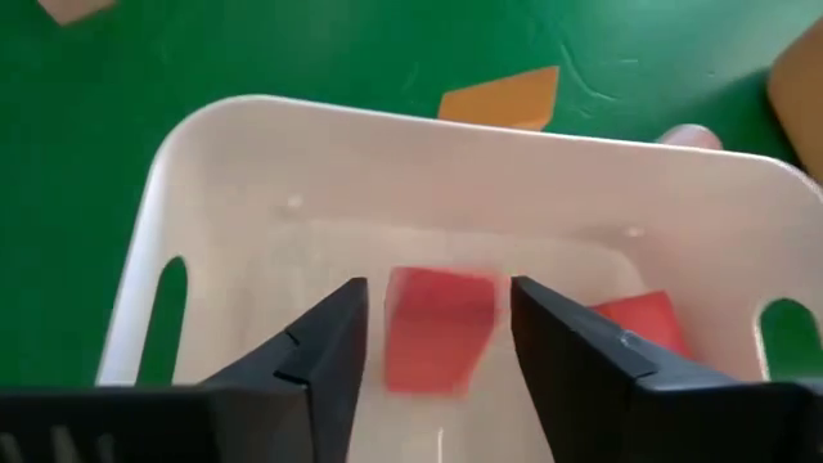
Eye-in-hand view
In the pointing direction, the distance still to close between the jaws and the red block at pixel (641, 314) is 38 millimetres.
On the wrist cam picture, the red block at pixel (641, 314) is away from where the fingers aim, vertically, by 28 millimetres down.
